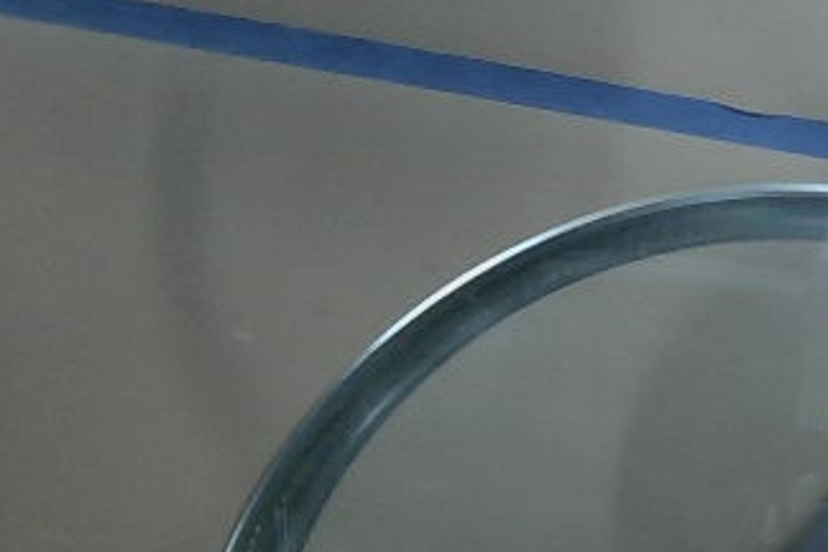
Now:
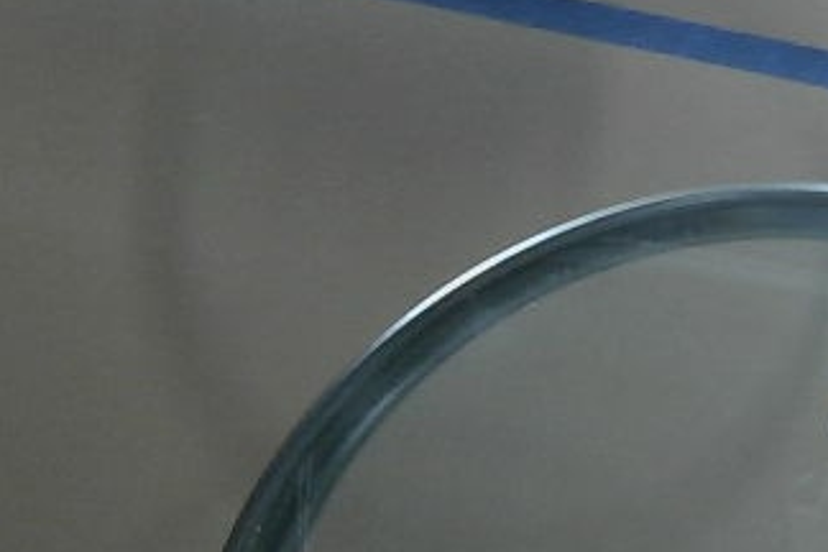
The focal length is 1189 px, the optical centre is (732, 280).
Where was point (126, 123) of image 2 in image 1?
out of view
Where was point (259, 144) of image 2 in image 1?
out of view
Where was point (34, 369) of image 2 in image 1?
out of view
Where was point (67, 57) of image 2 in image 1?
out of view
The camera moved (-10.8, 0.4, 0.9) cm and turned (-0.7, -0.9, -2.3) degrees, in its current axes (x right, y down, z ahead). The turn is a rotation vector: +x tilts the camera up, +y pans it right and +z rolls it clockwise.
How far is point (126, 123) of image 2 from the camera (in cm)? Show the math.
Same point in image 1: out of view, so can't triangulate
Depth ≈ 29.8 cm
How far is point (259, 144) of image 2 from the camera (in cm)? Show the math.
Same point in image 1: out of view, so can't triangulate
Depth ≈ 30.0 cm
